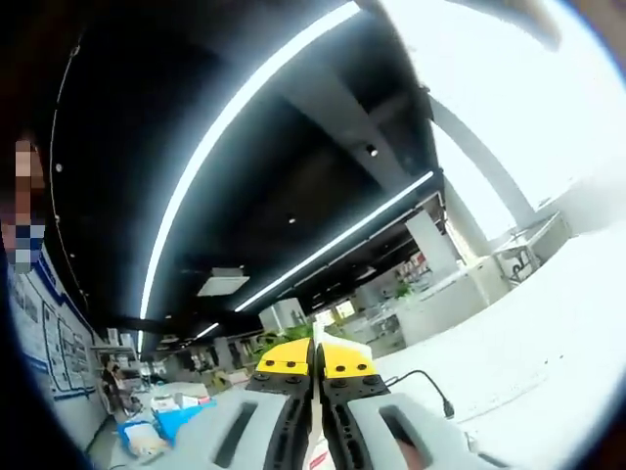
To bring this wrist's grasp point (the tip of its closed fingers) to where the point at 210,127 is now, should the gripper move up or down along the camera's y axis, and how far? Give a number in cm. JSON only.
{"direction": "up", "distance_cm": 96.1}

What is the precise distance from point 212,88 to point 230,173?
1.047 meters

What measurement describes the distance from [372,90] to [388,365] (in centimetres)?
254.3

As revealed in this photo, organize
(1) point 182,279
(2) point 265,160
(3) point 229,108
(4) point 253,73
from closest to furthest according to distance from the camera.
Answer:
(4) point 253,73 < (3) point 229,108 < (2) point 265,160 < (1) point 182,279

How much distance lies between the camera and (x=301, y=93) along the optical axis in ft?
5.100

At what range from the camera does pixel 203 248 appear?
2.903 meters

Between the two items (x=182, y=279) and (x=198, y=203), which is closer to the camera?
(x=198, y=203)

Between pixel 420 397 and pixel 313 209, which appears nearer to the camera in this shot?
pixel 420 397

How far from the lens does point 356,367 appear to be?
72mm

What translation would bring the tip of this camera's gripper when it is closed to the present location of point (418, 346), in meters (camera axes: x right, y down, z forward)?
(0.385, 0.394, 0.616)

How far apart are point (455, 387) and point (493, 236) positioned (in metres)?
3.496

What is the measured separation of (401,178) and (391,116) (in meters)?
1.314

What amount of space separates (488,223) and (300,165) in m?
3.076

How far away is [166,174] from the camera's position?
1661mm

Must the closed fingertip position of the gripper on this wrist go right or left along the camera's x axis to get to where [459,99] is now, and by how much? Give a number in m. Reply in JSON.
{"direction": "right", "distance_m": 1.259}

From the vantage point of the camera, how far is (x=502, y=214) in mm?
1923

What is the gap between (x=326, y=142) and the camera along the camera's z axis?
2309 millimetres

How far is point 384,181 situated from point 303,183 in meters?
1.404

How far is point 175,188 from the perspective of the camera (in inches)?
62.02

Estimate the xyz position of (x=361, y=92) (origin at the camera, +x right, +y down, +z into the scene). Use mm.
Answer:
(403, -1677, 1878)

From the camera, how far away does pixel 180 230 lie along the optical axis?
7.801 ft

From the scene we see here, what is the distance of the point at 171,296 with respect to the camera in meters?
3.442

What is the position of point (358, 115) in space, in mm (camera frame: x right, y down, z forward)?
(368, -1415, 2000)

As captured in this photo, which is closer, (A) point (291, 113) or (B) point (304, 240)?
(A) point (291, 113)

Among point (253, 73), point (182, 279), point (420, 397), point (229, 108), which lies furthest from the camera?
point (182, 279)

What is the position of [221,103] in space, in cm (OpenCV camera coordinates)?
(-94.7, -125.4, 140.1)

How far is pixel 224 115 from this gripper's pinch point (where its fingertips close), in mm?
1730
